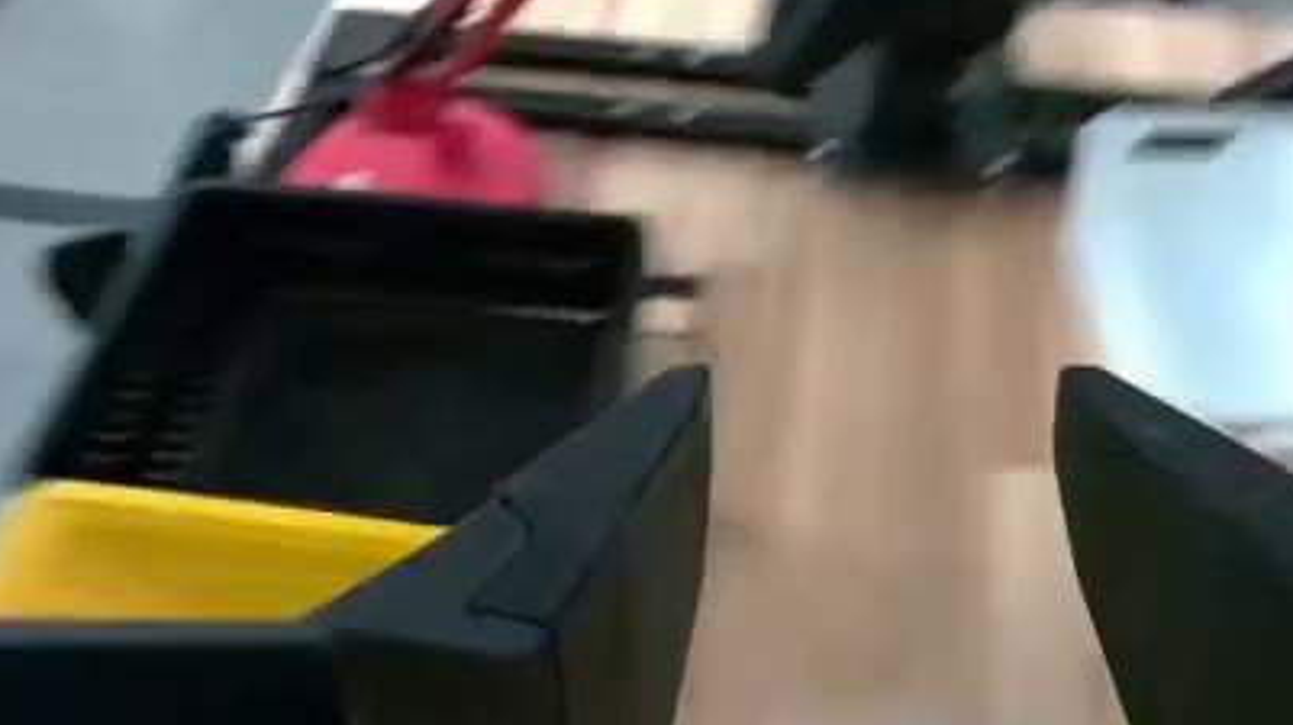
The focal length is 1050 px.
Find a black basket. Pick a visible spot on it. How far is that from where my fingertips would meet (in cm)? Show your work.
Where the fingertips would meet: at (899, 420), depth ≈ 11.0 cm
Black basket: at (362, 343), depth ≈ 35.7 cm
Forward = object depth - fingertip depth = 35.7 - 11.0 = 24.7 cm
Right of the fingertips ≈ -16.1 cm
Down from the fingertips ≈ 1.7 cm
Distance = √(forward² + right² + down²) = √(24.7² + (-16.1)² + 1.7²) = 29.5 cm
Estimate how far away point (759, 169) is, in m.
0.650
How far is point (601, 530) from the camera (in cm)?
6.9
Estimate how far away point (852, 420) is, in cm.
54.0
